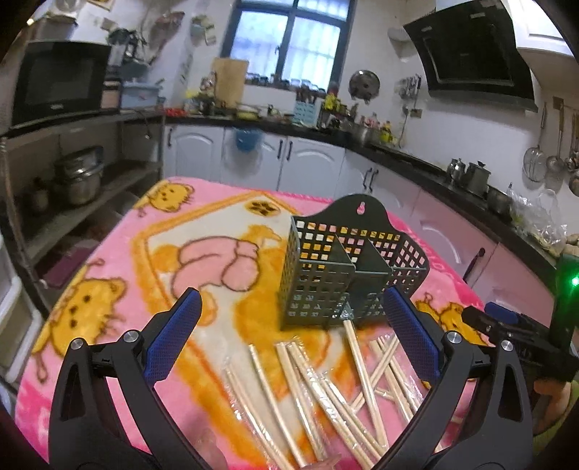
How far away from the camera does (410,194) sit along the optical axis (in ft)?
2.585

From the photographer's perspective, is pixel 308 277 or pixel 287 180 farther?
pixel 287 180

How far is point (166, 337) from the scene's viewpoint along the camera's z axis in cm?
7.0

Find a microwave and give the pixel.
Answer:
(58, 79)

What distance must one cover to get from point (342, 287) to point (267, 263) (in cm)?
16.6

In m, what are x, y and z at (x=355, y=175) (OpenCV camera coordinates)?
(0.406, -0.331, 1.294)

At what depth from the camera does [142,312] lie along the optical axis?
8.84 inches

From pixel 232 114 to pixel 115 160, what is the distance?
0.981m

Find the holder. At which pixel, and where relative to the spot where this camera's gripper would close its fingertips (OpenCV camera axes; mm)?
[344, 274], offset (59, 13, 100)

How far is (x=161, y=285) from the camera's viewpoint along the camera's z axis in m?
0.274

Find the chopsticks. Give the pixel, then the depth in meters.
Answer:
(314,381), 0.196 meters

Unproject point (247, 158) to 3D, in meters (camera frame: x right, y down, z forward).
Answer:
(-0.277, -0.473, 1.413)

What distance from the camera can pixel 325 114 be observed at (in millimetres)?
1744

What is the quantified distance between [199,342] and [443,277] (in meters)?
0.491

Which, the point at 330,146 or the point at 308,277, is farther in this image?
the point at 330,146

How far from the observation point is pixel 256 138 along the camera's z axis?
4.230 feet

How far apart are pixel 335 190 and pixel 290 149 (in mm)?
435

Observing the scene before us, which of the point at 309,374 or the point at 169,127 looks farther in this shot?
the point at 169,127

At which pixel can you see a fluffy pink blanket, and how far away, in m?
(115, 253), 0.297 m

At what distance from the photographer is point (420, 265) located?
0.257 metres

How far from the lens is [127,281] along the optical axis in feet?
0.845
